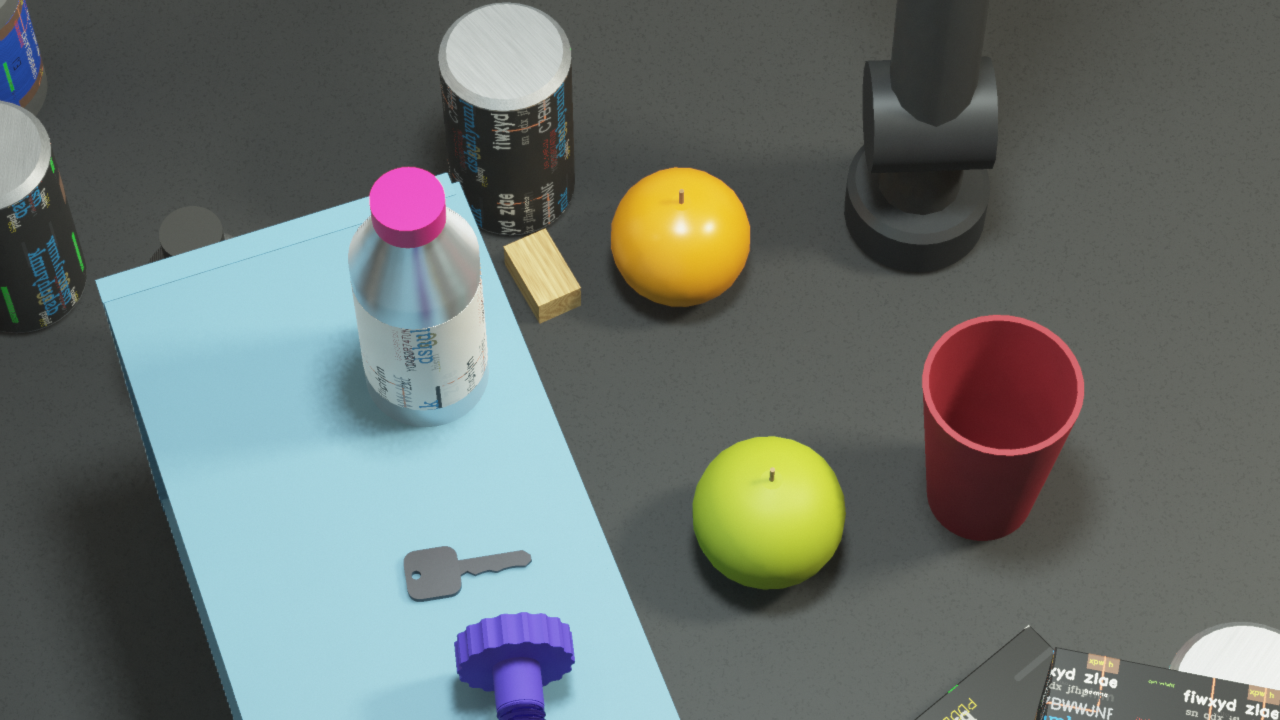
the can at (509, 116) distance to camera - 1.49 m
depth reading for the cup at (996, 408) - 1.50 m
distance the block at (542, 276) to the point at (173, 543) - 0.23 m
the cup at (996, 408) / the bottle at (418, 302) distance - 0.39 m
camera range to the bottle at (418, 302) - 1.22 m
